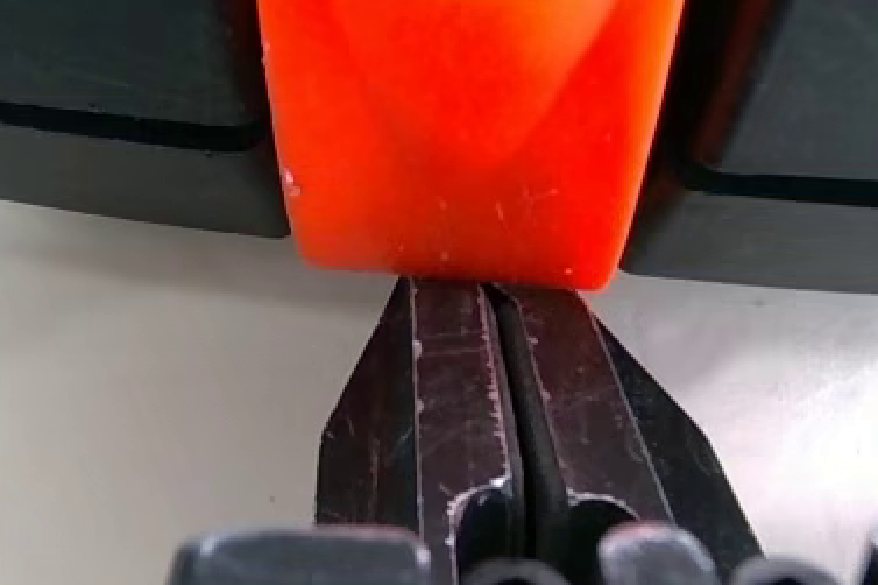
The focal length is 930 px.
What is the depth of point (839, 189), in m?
0.072
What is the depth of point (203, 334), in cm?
10.5
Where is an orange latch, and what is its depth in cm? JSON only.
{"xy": [466, 82], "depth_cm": 6.2}
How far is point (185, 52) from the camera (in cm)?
6.7
